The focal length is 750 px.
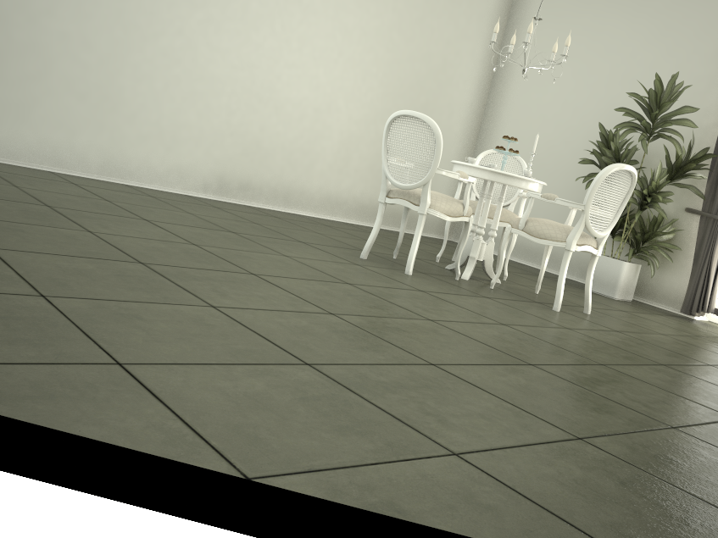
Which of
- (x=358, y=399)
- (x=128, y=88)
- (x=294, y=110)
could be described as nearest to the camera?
(x=358, y=399)

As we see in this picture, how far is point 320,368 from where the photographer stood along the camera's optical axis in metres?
2.33

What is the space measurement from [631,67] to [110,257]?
20.1 feet

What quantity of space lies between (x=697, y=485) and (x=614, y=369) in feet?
4.55

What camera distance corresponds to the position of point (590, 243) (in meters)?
5.15

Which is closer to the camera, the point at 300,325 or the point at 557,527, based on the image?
the point at 557,527

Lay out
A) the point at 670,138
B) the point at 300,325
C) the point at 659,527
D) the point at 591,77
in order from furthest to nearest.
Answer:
the point at 591,77, the point at 670,138, the point at 300,325, the point at 659,527

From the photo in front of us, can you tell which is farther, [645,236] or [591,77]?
[591,77]

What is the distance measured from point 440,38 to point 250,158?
269 centimetres

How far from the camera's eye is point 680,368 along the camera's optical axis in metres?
3.99

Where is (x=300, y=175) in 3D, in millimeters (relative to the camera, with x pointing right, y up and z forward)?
(-577, 919, 7326)

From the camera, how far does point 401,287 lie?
171 inches

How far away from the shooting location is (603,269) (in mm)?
6920

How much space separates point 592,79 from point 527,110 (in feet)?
2.73

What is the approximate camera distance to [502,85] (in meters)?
8.66

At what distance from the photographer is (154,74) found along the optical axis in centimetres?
607

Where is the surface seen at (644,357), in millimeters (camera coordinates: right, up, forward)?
(1519, -468, 4055)

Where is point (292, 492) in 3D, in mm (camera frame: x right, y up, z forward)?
(-148, -489, 1706)

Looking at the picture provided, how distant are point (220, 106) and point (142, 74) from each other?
782 mm

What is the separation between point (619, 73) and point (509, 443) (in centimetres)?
644

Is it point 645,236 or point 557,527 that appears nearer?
point 557,527

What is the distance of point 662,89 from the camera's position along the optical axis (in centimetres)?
633

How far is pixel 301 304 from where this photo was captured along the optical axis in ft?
10.5
